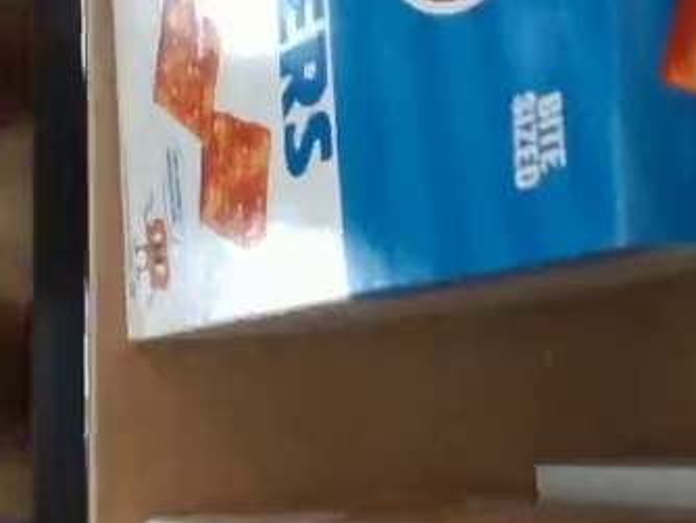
Looking at point (694, 196) and point (167, 342), the camera sits closer to point (694, 196).
The direct distance between point (82, 98) and point (611, 48) works out to 234 millimetres.
Looking through the camera, point (611, 48) is about 160 millimetres away.
Checking point (19, 415) against point (82, 98), the farther from the camera turns out to be point (19, 415).
